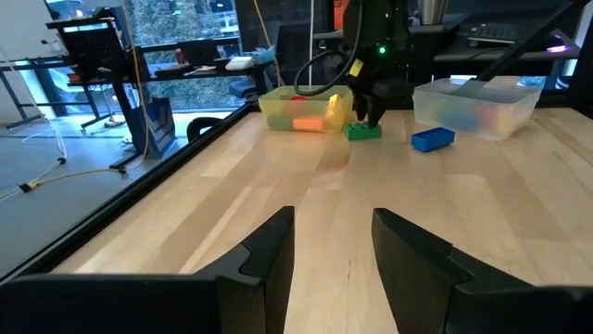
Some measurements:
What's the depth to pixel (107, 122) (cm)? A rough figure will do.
It's 372 centimetres away.

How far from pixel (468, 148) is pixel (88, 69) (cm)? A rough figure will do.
Straight line: 262 centimetres.

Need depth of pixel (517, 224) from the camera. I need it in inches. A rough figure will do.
Estimated at 12 inches.

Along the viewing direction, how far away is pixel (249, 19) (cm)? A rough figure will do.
Pixel (249, 19) sits about 313 centimetres away.

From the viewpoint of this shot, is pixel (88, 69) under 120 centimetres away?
No.

